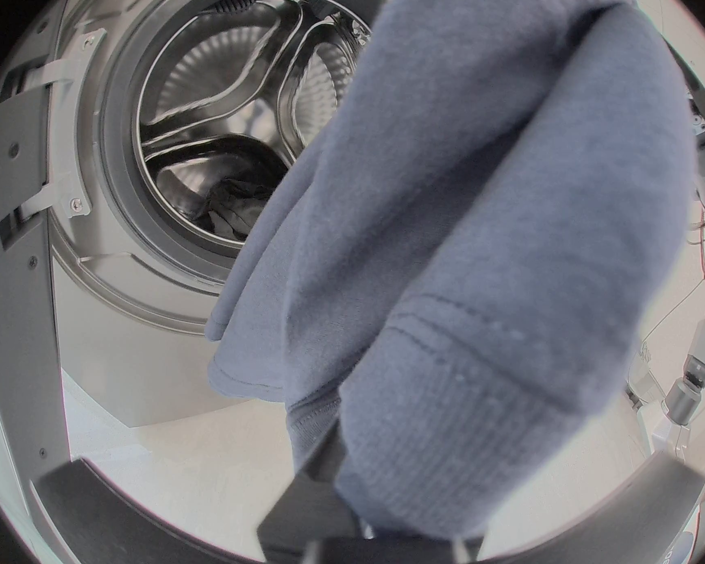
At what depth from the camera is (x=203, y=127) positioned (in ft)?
0.90

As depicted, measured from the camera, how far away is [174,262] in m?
0.15

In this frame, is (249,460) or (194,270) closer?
(194,270)

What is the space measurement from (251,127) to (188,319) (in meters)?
0.34

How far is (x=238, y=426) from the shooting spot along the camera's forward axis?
328 millimetres

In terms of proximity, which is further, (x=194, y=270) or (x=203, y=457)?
(x=203, y=457)

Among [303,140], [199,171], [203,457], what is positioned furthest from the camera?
[303,140]

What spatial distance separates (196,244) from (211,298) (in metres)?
0.06

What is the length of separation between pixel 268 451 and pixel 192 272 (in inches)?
13.96

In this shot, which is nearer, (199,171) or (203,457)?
(203,457)

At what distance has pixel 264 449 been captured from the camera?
0.31 metres

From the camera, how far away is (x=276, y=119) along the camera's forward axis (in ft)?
1.08

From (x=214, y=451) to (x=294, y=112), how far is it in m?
0.65

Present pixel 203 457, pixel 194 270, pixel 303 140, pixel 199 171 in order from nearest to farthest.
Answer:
1. pixel 194 270
2. pixel 203 457
3. pixel 199 171
4. pixel 303 140

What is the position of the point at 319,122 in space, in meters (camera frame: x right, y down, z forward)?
(-0.075, -0.340, 0.387)

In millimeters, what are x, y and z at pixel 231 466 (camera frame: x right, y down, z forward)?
(-221, 321, 264)

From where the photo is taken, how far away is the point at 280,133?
1.143 ft

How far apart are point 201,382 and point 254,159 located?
0.41m

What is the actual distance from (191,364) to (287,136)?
422 millimetres

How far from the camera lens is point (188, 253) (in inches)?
6.40

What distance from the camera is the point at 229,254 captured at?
229 mm

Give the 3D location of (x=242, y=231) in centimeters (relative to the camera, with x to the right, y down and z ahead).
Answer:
(-15.8, -7.3, 28.3)

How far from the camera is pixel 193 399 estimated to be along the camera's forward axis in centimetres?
27.1
